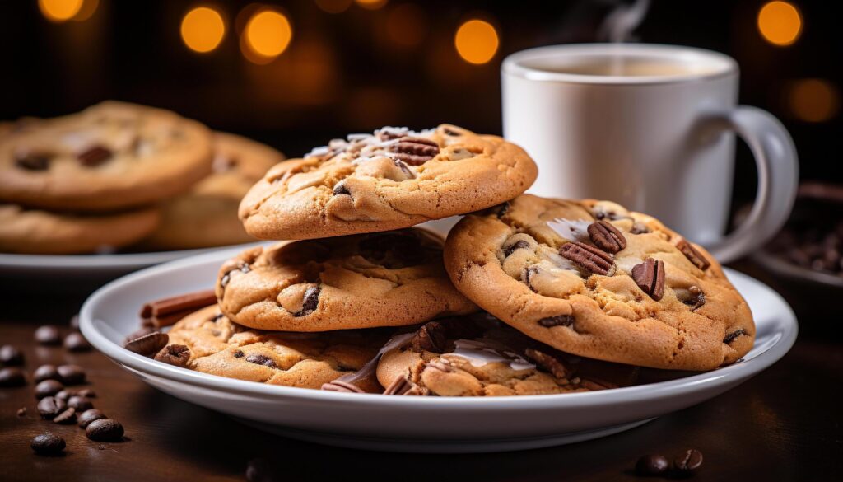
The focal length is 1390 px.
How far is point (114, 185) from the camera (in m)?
0.573
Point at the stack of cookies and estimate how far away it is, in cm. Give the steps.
Pixel: (456, 285)
Edges: (136, 336), (747, 306)
Apparent size = sqrt((747 - 136)^2 + (336 - 306)^2) = 612 px
True size ≈ 18.5 cm
Depth = focal length * true size / apparent size = 1390 * 18.5 / 612 = 42.0 cm
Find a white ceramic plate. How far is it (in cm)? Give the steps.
Pixel: (414, 411)
Edges: (85, 335), (768, 366)
Apparent size = sqrt((768 - 85)^2 + (366 - 335)^2) = 684 px
True size ≈ 19.3 cm
Depth = focal length * true size / apparent size = 1390 * 19.3 / 684 = 39.2 cm
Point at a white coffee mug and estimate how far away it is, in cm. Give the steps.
Pixel: (648, 135)
Edges: (501, 74), (795, 194)
Apparent size = sqrt((795 - 501)^2 + (194 - 74)^2) = 318 px
True size ≈ 12.3 cm
Depth = focal length * true size / apparent size = 1390 * 12.3 / 318 = 53.8 cm
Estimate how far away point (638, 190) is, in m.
0.544
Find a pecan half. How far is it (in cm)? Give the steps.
Pixel: (588, 257)
Edges: (561, 247), (612, 267)
Apparent size = sqrt((612 - 561)^2 + (267 - 247)^2) = 55 px
True size ≈ 1.7 cm
Depth = focal length * true size / apparent size = 1390 * 1.7 / 55 = 43.0 cm
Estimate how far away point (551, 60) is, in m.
0.588
